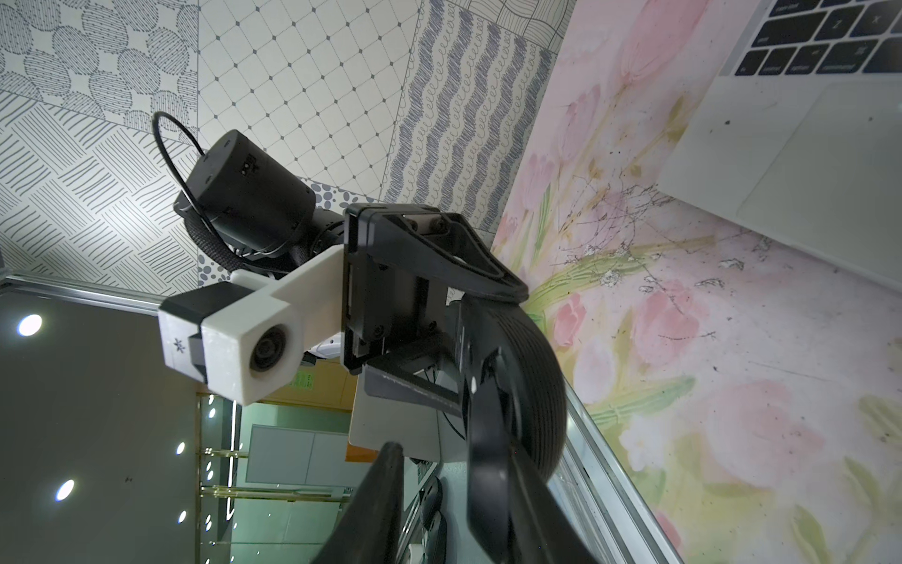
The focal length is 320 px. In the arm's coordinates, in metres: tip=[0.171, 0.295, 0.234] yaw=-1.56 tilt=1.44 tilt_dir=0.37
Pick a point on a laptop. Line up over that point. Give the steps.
Laptop: pixel (787, 153)
Where the gripper would land: (476, 459)
Gap right in the image: about 0.082 m
Gap up in the image: about 0.174 m
Image right, in the arm's axes = (cos(yaw), sin(yaw)) = (cos(-1.56), sin(-1.56)) = (0.011, -1.000)
Image up, in the arm's axes = (-sin(yaw), cos(yaw)) = (1.000, 0.011)
Move = gap right * image right + gap up * image up = 0.082 * (0.011, -1.000) + 0.174 * (1.000, 0.011) = (0.175, -0.080) m
Target = tip + move = (0.171, 0.295) + (0.175, -0.080) = (0.346, 0.215) m
Distance to move = sqrt(0.175^2 + (-0.080)^2) = 0.192 m
Lined up before the move (within 0.02 m)? 0.192 >= 0.02, so no
